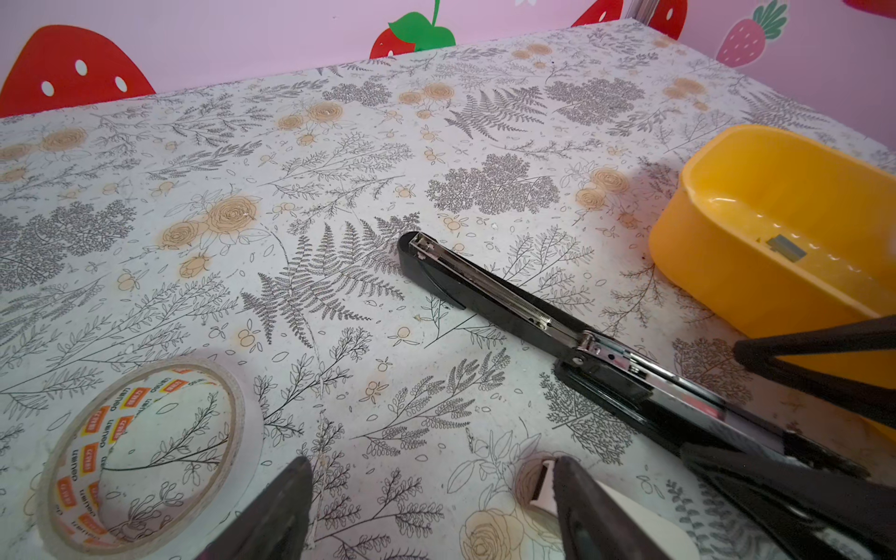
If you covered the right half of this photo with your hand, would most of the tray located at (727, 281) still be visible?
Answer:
no
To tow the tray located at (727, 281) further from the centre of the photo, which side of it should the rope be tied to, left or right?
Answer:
right
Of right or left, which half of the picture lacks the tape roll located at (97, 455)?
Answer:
right
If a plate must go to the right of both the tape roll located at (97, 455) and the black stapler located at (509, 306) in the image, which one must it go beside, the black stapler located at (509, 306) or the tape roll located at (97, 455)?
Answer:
the black stapler
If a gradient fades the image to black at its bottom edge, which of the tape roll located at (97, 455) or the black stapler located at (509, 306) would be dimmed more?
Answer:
the tape roll
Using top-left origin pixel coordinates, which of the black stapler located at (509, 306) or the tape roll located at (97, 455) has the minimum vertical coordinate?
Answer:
the black stapler
